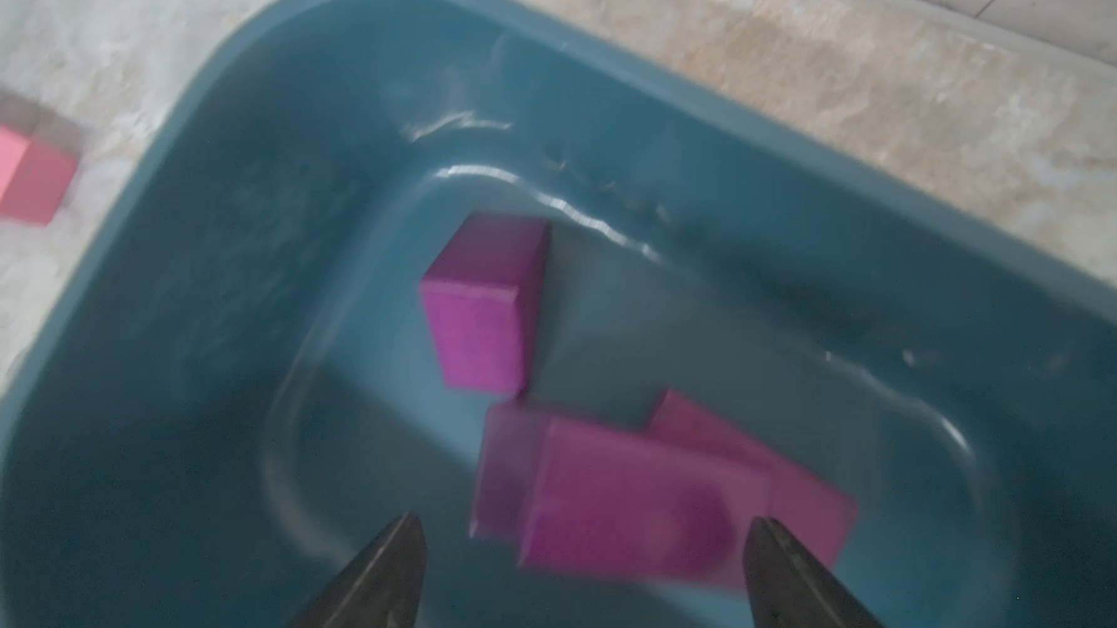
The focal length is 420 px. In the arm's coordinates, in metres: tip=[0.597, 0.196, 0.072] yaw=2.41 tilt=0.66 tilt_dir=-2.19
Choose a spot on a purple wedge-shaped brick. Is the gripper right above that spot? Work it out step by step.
Purple wedge-shaped brick: at (482, 283)
Spot straight below the gripper: (592, 520)
Offset right in the picture ~ -0.032 m
Offset up in the picture ~ 0.055 m
Picture right, in the arm's axes = (cos(yaw), sin(yaw)) = (cos(2.41), sin(2.41)) = (-0.744, 0.668)
Picture up, in the arm's axes = (-sin(yaw), cos(yaw)) = (-0.668, -0.744)
Move = offset right * picture right + offset up * picture up = -0.032 * (-0.744, 0.668) + 0.055 * (-0.668, -0.744) = (-0.013, -0.062) m
Target = tip + move = (0.597, 0.196) + (-0.013, -0.062) = (0.584, 0.134) m
Distance to move = sqrt((-0.013)**2 + (-0.062)**2) = 0.063 m
Lined up (within 0.02 m)? 0.063 >= 0.02, so no
